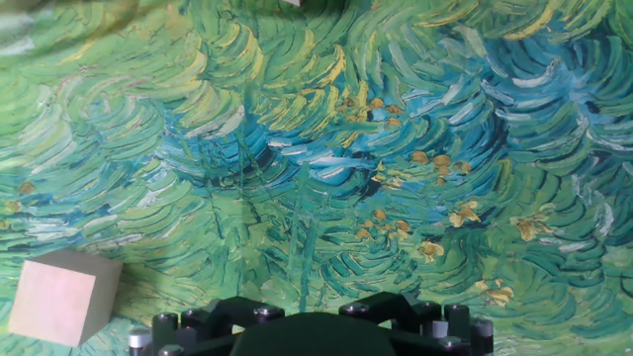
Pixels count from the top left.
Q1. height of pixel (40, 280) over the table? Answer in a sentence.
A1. It's 6 cm up.

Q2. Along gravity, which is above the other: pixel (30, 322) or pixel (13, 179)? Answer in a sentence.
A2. Pixel (30, 322) is higher.

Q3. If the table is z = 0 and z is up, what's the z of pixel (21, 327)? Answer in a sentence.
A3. Its height is 6 cm.

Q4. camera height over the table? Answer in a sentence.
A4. The camera is at 42 cm.

